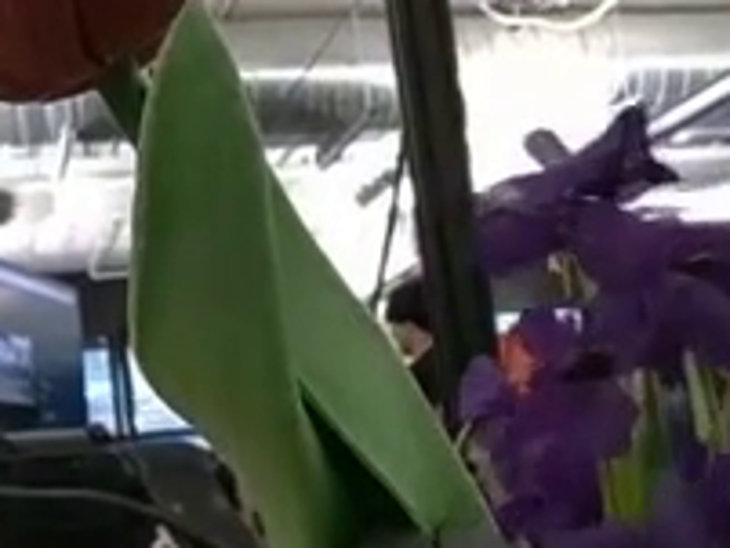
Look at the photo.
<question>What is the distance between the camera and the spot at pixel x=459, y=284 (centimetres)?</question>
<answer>Estimated at 80.0 centimetres.</answer>
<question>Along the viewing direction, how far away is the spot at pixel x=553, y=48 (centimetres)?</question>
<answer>472.7 centimetres.</answer>
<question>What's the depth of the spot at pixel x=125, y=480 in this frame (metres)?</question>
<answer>I'd say 0.514 metres.</answer>
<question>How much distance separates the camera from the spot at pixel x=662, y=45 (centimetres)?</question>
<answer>Its depth is about 478.0 centimetres.</answer>
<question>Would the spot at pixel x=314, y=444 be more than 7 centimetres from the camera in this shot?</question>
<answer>yes</answer>
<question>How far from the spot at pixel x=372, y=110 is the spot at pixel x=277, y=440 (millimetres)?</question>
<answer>Around 4844 millimetres, point to point.</answer>
